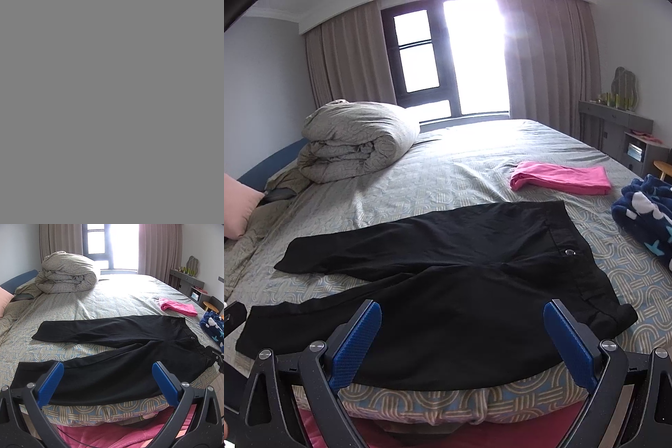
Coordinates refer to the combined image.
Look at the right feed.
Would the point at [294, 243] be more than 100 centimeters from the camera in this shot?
Nope.
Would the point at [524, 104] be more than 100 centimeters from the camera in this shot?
Yep.
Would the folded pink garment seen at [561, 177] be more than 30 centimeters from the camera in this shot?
Yep.
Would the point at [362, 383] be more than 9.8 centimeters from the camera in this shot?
Yep.
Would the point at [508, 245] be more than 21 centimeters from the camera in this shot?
Yep.
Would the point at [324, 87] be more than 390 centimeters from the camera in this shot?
Nope.
